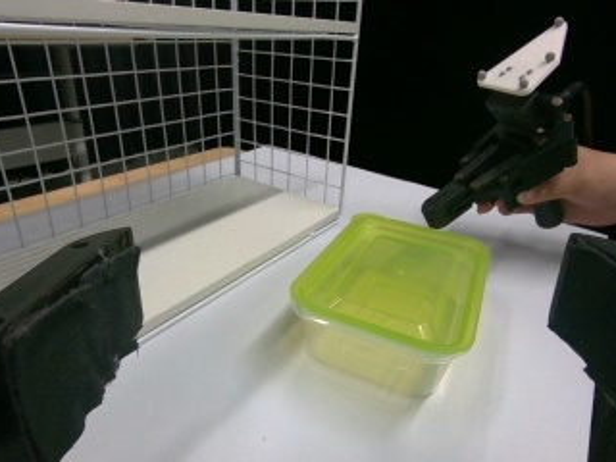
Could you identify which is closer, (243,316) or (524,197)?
(243,316)

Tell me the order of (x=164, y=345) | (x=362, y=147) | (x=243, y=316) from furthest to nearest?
(x=362, y=147), (x=243, y=316), (x=164, y=345)

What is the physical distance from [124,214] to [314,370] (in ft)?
0.854

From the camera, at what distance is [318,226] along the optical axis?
0.433 m

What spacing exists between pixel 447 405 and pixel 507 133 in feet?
0.759

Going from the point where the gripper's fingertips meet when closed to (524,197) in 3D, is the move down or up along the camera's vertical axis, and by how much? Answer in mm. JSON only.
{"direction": "up", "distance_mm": 36}

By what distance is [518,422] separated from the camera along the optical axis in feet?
0.790

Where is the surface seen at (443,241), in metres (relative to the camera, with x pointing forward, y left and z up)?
(0.342, -0.111, -0.009)

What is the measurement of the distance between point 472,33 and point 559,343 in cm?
49.1

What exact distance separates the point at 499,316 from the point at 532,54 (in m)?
0.205

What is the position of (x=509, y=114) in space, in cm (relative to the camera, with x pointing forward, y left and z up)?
(32.9, -15.9, 9.2)

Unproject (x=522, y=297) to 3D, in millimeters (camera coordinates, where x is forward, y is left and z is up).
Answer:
(356, -183, -57)

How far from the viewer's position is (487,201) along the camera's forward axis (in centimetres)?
38.2

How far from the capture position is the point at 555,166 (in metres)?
0.334

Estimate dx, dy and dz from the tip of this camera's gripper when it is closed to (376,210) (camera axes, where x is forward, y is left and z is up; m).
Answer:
(0.384, -0.072, 0.032)

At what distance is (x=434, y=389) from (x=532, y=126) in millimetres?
215

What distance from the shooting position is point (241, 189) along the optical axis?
49.2 cm

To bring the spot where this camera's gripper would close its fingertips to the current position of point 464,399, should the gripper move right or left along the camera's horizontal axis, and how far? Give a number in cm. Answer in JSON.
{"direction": "right", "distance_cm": 8.6}

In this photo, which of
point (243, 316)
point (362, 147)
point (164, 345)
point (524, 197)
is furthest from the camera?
point (362, 147)

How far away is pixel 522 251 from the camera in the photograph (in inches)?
17.04

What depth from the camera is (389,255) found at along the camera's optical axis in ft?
1.137

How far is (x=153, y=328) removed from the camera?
11.11 inches

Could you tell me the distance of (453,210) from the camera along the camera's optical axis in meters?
0.350

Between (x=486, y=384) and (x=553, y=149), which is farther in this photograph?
(x=553, y=149)

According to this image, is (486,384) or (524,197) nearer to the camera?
(486,384)

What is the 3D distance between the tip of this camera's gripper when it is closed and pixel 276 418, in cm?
15.5

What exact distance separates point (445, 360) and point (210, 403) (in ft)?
0.441
